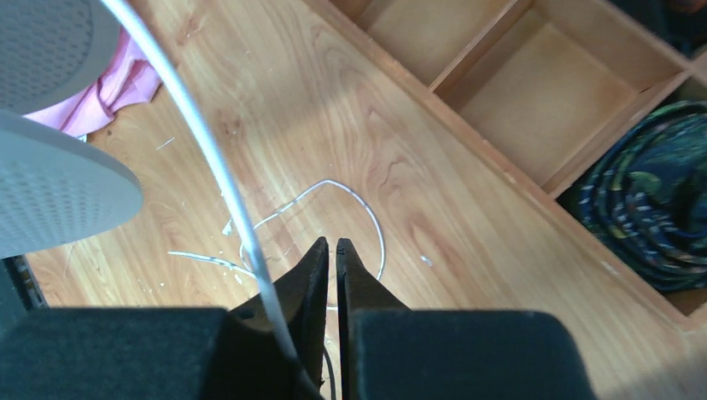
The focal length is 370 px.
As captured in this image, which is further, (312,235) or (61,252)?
(61,252)

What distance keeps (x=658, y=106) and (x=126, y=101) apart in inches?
14.76

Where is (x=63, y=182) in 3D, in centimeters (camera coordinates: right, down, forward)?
(-6.7, -0.4, 8.3)

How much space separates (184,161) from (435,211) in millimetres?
210

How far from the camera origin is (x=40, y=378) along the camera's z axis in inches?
1.15

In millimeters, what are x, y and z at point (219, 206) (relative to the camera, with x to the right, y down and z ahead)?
(-111, 6, 301)

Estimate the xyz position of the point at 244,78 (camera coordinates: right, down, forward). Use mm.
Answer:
(-86, -96, 288)

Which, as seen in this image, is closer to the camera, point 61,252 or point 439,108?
point 439,108

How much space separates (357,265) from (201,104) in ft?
0.805

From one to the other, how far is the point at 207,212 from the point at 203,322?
0.290m

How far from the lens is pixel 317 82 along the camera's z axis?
10.68 inches

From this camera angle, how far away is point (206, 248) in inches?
12.06

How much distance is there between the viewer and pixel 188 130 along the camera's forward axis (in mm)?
305

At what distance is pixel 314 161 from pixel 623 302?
0.220 m

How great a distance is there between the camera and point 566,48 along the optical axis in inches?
8.72

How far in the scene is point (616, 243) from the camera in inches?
7.39

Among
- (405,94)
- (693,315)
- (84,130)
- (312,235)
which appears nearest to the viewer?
(693,315)

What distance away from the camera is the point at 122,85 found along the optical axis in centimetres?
31.1

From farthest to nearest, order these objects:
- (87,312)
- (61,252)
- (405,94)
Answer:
(61,252) > (405,94) > (87,312)

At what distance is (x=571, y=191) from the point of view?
0.190 metres

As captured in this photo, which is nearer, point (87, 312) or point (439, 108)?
point (87, 312)

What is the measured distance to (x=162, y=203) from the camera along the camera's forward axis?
0.317 m

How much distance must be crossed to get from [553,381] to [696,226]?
7.55 inches
